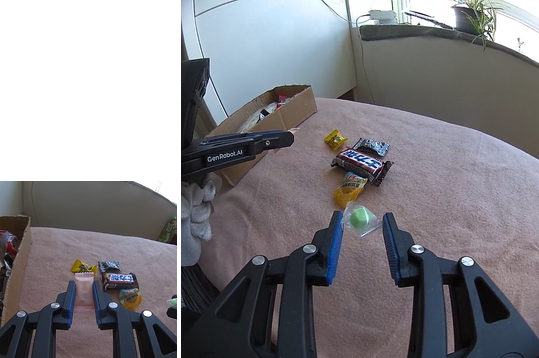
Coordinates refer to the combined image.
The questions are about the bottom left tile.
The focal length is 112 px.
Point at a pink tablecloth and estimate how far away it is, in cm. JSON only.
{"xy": [150, 258], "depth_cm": 29.1}
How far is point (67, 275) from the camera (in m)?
0.202
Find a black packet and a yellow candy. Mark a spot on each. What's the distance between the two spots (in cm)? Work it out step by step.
Black packet: pixel (110, 265), depth ~ 22.7 cm
Yellow candy: pixel (84, 268), depth ~ 21.0 cm
Gap across the image ~ 5.4 cm
Depth gap = 22.7 - 21.0 = 1.7 cm
Distance = sqrt(gap across the image**2 + depth gap**2) = sqrt(5.4**2 + 1.7**2) = 5.7 cm
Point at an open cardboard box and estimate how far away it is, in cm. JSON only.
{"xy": [20, 265], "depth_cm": 15.5}
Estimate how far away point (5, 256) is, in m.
0.115
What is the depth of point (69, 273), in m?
0.205
